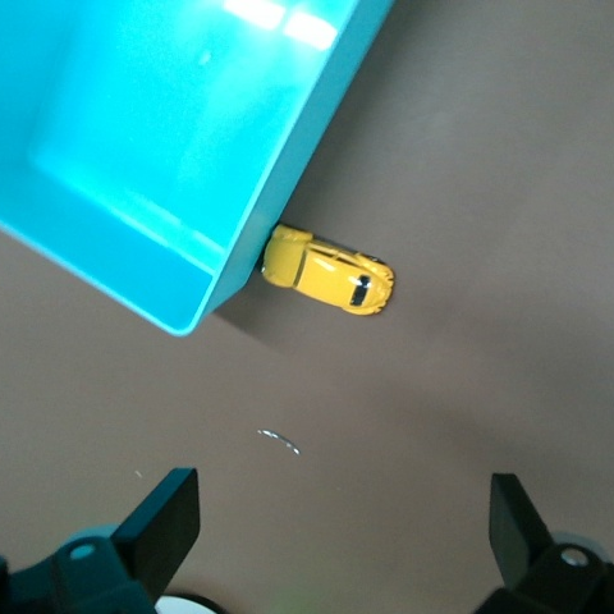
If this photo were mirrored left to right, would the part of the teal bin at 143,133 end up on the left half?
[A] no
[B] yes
A
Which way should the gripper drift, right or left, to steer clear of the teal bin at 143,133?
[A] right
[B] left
A
